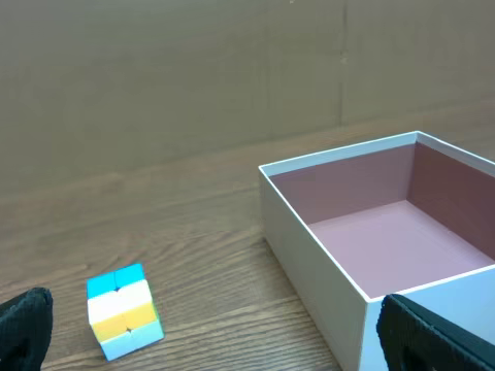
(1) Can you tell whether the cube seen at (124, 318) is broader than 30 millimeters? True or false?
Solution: True
